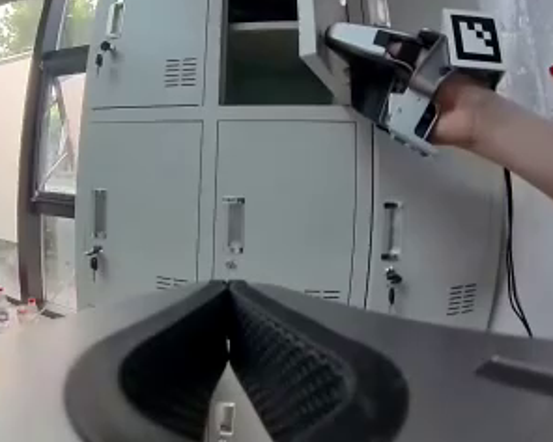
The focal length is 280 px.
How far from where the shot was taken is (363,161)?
521mm

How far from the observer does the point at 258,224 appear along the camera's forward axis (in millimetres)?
540

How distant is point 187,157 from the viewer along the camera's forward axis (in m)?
0.518

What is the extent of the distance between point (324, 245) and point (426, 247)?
0.662 ft

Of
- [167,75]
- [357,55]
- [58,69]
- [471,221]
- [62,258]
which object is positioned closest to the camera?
[357,55]

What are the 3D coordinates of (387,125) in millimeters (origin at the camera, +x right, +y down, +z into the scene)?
(133, -105, 315)

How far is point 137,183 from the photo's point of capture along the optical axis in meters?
0.527

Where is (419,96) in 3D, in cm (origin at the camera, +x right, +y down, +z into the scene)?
(15.1, -12.0, 26.3)

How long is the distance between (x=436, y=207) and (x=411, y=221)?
5.6cm

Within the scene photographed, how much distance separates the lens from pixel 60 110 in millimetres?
1224

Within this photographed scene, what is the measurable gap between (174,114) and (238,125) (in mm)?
133

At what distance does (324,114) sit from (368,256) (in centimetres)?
28.0

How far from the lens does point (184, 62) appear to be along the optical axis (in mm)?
486

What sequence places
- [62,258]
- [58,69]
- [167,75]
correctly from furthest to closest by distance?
[62,258]
[58,69]
[167,75]

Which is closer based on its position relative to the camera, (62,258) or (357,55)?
(357,55)

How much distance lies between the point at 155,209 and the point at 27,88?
1493mm

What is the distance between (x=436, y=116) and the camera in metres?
0.273

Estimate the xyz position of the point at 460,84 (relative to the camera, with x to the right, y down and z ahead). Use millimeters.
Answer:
(193, -126, 249)

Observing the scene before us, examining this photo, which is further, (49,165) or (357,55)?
(49,165)

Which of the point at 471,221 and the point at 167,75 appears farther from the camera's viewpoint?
the point at 471,221

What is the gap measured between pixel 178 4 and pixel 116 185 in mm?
424

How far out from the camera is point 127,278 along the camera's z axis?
0.561m

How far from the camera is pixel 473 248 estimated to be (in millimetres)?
549
